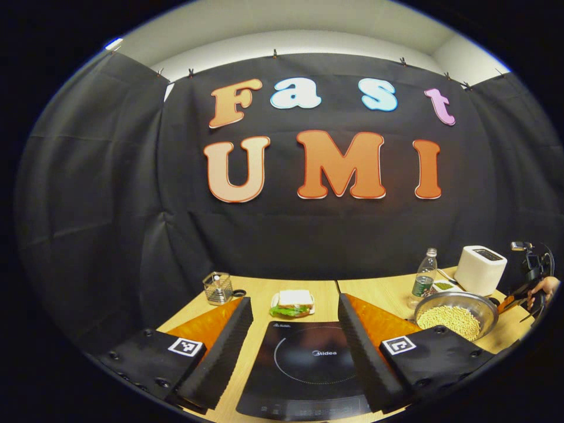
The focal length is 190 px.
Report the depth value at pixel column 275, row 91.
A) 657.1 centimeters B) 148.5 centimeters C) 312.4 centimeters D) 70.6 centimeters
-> D
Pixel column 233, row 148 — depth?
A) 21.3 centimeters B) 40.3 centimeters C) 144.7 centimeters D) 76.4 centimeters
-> D
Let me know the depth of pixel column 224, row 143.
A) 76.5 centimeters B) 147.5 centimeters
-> A
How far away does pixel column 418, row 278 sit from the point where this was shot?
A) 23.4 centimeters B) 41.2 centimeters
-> B
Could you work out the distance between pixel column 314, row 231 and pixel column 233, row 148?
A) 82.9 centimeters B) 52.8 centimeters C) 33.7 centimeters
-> B
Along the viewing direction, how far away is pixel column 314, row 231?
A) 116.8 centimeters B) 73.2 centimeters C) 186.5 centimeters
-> B
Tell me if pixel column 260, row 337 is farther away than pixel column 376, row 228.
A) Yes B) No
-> B
